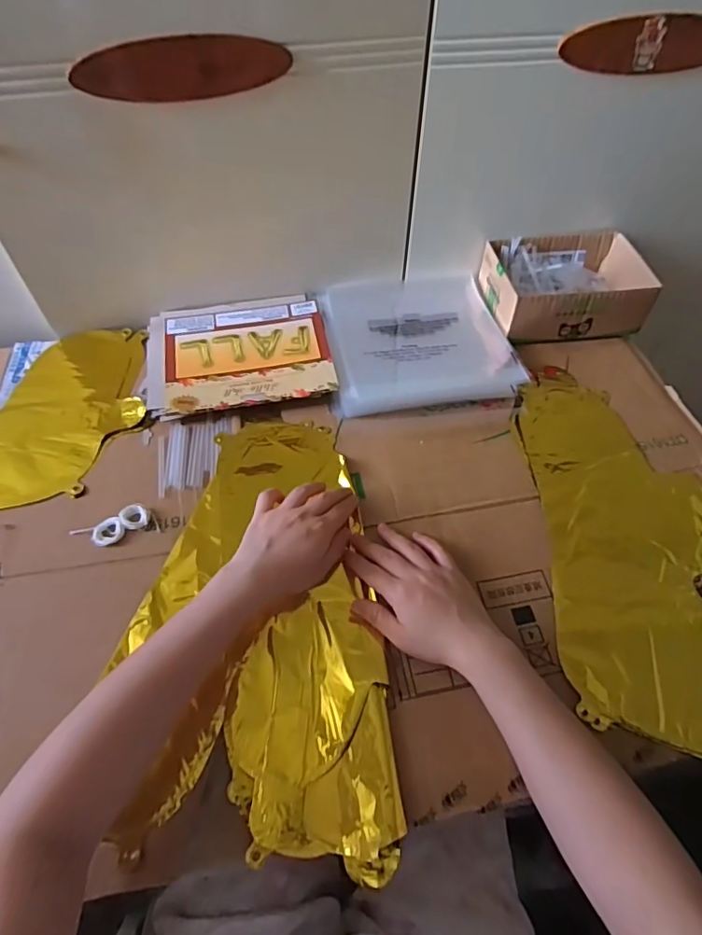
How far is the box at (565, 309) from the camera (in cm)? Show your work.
Edge pixels: (480, 295), (657, 278)
True span ≈ 22.7 cm
Span in the image = √((657 - 480)² + (295 - 278)²) = 178 px
Focal length ≈ 530 px
Depth = focal length · true span / span in the image = 530 · 22.7 / 178 = 67.6 cm
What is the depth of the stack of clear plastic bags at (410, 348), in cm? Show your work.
Edge pixels: (336, 401), (528, 376)
True span ≈ 24.0 cm
Span in the image = √((528 - 336)² + (401 - 376)²) = 194 px
Depth = focal length · true span / span in the image = 530 · 24.0 / 194 = 65.6 cm
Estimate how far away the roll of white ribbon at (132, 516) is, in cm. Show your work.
Edge pixels: (118, 516), (151, 516)
True span ≈ 3.1 cm
Span in the image = 151 - 118 = 33 px
Depth = focal length · true span / span in the image = 530 · 3.1 / 33 = 49.8 cm
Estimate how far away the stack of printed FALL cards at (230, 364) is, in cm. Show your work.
Edge pixels: (146, 369), (328, 344)
True span ≈ 21.9 cm
Span in the image = √((328 - 146)² + (369 - 344)²) = 184 px
Depth = focal length · true span / span in the image = 530 · 21.9 / 184 = 63.1 cm
